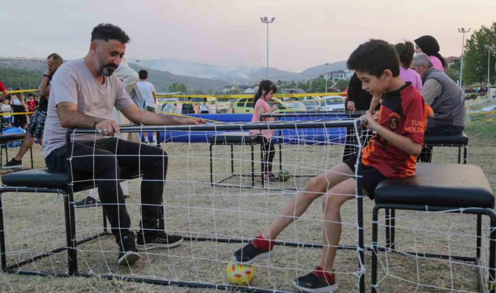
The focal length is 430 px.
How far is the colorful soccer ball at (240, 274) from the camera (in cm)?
241.0
